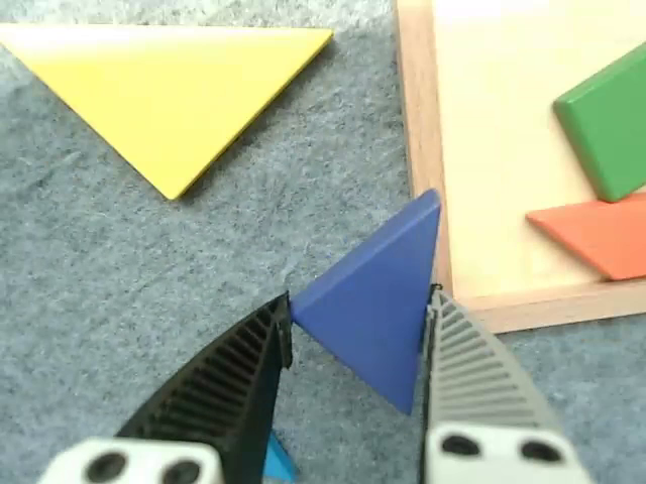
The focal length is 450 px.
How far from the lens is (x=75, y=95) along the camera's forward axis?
13.0 cm

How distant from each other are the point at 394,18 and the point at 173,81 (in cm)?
6.5

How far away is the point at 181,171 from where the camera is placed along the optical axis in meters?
0.137

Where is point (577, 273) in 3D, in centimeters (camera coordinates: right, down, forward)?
(8.4, 1.1, 15.1)

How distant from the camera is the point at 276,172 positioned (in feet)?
0.477

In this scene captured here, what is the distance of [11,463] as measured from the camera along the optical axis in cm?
18.5

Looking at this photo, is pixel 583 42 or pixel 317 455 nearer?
pixel 583 42

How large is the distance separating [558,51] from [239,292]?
12.3 cm

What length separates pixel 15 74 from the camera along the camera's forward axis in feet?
0.452

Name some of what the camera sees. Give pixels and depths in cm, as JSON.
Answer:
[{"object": "yellow triangle", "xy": [173, 85], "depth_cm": 12.8}, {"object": "dark blue triangle", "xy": [379, 304], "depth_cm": 11.8}]

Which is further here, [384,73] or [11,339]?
[11,339]

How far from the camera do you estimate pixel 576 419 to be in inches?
6.73

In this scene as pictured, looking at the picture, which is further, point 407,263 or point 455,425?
point 407,263

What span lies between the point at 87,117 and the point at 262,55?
54 mm

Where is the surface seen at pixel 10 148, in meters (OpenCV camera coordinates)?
(-0.099, -0.030, 0.145)

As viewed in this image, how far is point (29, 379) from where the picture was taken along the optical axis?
172mm

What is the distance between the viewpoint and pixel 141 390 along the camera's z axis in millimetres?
172

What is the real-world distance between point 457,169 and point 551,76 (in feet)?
0.119
